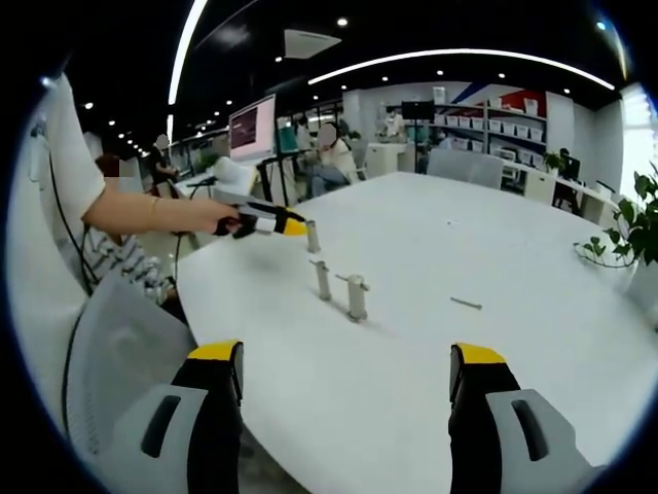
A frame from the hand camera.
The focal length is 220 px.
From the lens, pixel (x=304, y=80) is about 147.4 centimetres away.
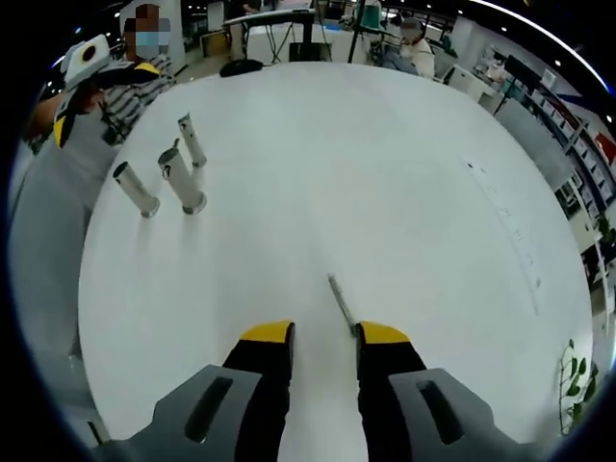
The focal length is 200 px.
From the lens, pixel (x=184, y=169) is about 13.1 centimetres away.
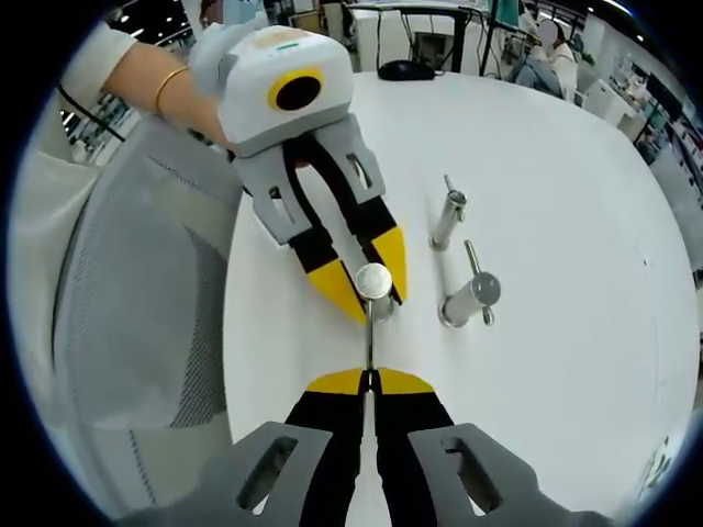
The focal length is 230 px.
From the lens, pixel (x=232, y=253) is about 21.0 centimetres away.
